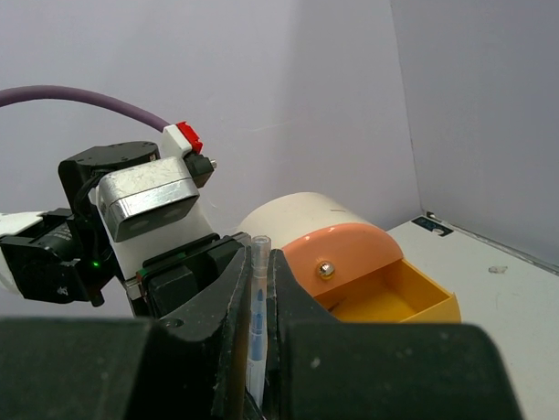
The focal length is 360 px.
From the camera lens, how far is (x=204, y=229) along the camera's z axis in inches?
8.77

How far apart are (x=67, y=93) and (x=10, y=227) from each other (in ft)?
0.565

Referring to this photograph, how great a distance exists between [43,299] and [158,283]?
17.0 cm

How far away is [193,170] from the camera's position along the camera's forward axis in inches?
7.51

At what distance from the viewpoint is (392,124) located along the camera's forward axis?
0.840 meters

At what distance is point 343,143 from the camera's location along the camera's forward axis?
0.814 meters

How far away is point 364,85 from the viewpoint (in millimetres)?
790

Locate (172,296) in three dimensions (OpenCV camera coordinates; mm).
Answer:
(-56, 46, 186)

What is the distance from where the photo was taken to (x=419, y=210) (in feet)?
3.068

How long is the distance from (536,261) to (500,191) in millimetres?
141

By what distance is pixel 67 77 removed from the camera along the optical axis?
2.014 ft

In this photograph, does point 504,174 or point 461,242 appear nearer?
point 504,174

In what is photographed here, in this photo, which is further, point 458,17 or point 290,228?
point 458,17

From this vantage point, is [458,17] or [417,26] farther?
[417,26]

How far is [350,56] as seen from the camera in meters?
0.761

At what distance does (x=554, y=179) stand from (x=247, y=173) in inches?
21.59

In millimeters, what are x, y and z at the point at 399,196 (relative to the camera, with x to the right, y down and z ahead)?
(303, -34, 904)
